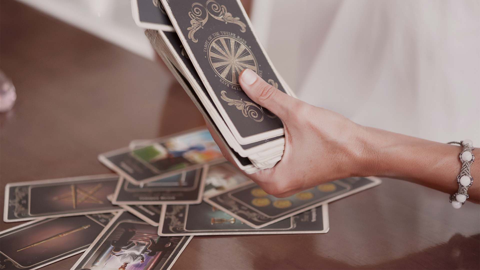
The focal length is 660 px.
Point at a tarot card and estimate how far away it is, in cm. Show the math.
Position in the image: (283, 207)
Edge pixels: (207, 202), (379, 183)
Apparent size = √((379 − 207)² + (202 − 183)²) = 173 px
Physical size ≈ 12.5 cm
Depth = focal length × physical size ÷ apparent size = 660 × 12.5 ÷ 173 = 47.7 cm
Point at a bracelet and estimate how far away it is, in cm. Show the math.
Position in the image: (463, 174)
Edge pixels: (458, 208), (468, 140)
Apparent size = √((468 − 458)² + (208 − 140)²) = 69 px
Physical size ≈ 4.6 cm
Depth = focal length × physical size ÷ apparent size = 660 × 4.6 ÷ 69 = 44.0 cm
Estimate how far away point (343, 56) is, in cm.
62.8
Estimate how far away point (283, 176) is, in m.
0.445
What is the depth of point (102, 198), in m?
0.473
